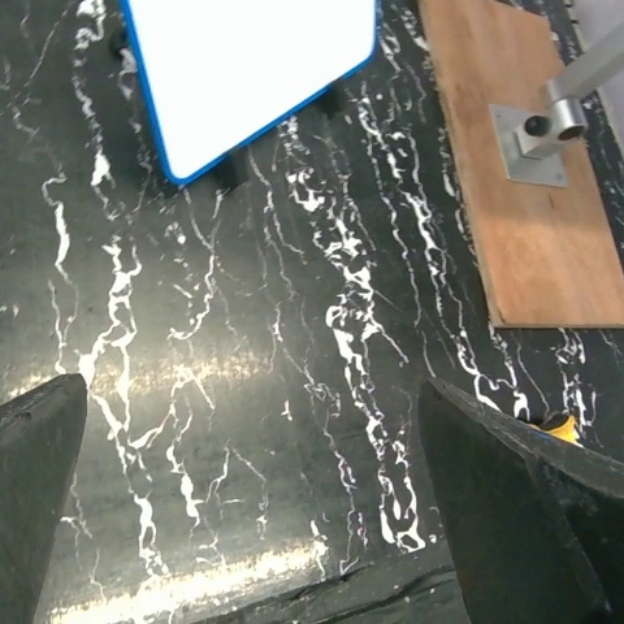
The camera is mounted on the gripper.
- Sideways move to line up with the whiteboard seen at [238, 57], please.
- The side-to-side move that centers the gripper on the whiteboard seen at [238, 57] is 0.5 inches left.
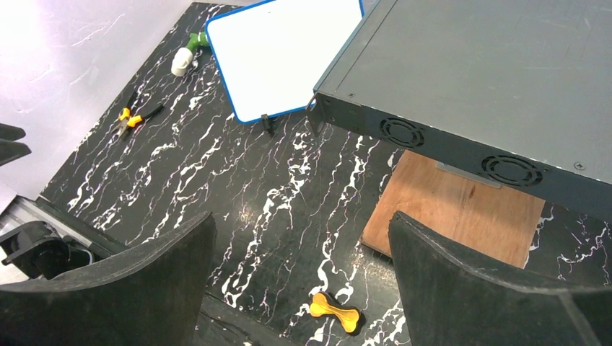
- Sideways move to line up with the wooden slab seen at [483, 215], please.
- The side-to-side move that centers the gripper on the wooden slab seen at [483, 215] is 11.0 inches right.
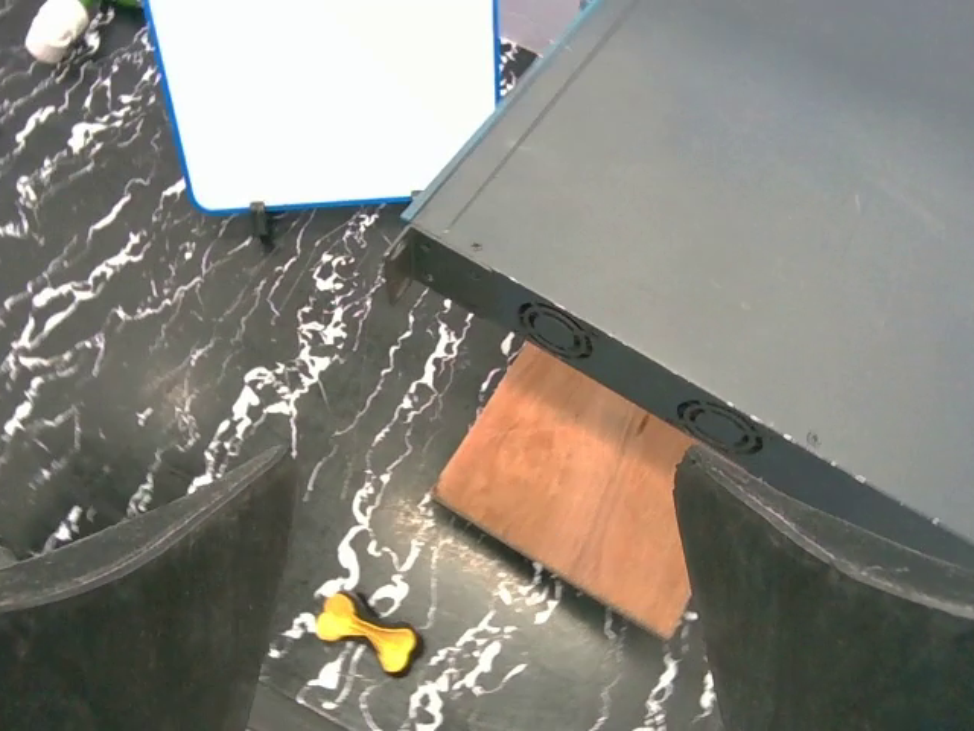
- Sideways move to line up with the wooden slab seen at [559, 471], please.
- The side-to-side move that centers the gripper on the wooden slab seen at [559, 471] is 2.5 inches right.
